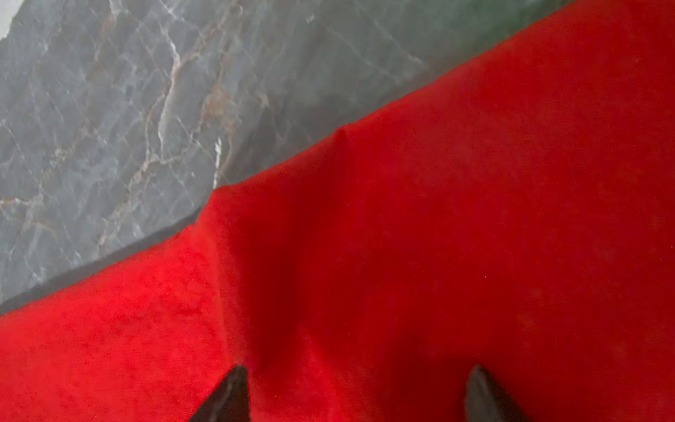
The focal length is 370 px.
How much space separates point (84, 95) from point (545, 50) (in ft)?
0.649

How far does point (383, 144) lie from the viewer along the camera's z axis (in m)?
0.104

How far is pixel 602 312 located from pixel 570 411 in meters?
0.023

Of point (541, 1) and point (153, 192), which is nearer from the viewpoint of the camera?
point (541, 1)

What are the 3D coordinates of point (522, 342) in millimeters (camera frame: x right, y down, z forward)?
(46, 30, 91)

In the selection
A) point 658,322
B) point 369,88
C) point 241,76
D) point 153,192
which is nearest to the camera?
point 658,322

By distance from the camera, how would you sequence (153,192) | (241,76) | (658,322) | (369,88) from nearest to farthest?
(658,322), (369,88), (241,76), (153,192)

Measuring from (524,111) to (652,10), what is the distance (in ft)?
0.106

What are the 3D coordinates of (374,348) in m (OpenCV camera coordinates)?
(0.011, 0.036, 0.109)

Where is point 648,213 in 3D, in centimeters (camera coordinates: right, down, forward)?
(6.9, 0.0, 7.7)

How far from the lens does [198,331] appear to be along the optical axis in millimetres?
142

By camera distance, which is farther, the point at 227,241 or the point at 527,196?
the point at 227,241

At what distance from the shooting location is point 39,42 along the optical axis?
199 mm

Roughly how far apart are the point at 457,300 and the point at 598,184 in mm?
43

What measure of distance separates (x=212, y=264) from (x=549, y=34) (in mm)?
119

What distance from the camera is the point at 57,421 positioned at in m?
0.181

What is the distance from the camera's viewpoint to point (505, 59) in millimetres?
86

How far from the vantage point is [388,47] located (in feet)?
0.342

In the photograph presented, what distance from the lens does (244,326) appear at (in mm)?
122

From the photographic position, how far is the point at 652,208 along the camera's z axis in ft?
0.251

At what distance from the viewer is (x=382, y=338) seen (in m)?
0.108

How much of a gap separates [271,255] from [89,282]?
0.097 metres
